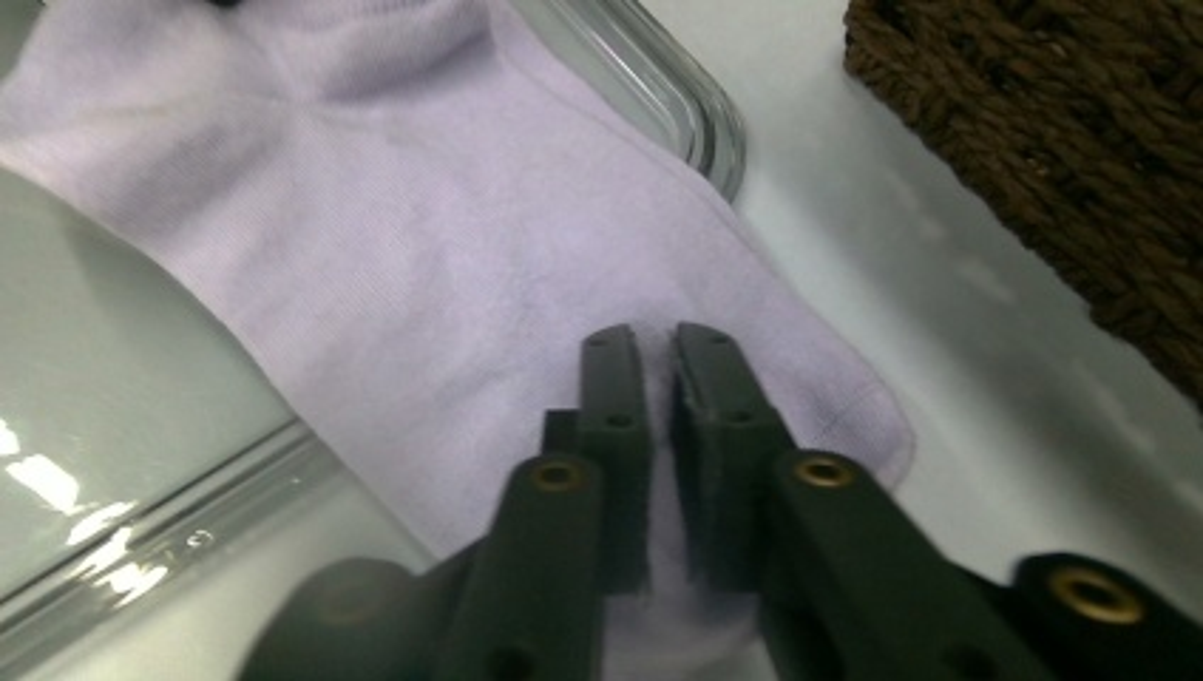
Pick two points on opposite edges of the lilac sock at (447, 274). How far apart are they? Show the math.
Actual span ≈ 8.4 cm
Opposite edges: (312, 425), (605, 100)
Apparent span = √((605 - 312)² + (425 - 100)²) = 438 px
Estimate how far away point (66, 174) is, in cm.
9.7
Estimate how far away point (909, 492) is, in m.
0.108
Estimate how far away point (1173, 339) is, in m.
0.109
